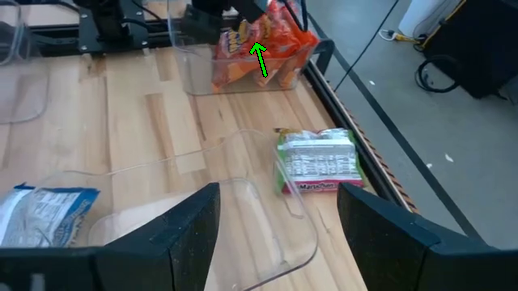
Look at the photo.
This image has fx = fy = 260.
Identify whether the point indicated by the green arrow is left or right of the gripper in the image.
left
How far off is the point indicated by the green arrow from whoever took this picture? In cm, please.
around 46.7 centimetres
